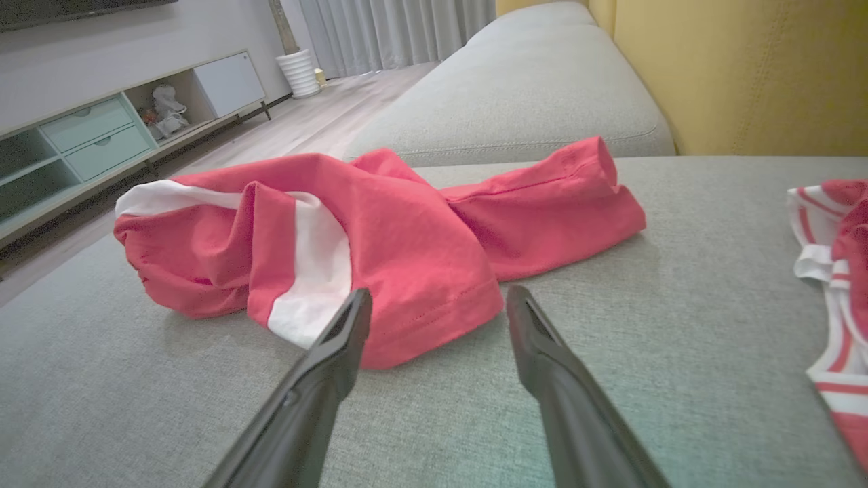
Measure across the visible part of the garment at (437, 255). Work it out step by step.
Real size ≈ 29.9 cm
Endpoints: (139, 273), (611, 245)
Size in pixels = √((611 − 139)² + (273 − 245)²) = 473 px
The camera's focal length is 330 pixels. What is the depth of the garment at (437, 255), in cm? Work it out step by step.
Depth = focal length × real size / size in pixels = 330 × 29.9 / 473 = 20.9 cm
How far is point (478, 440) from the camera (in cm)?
13.8
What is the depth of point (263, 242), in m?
0.190
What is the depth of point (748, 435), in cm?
11.9
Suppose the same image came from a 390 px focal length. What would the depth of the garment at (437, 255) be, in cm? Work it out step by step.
Depth = focal length × real size / size in pixels = 390 × 29.9 / 473 = 24.7 cm
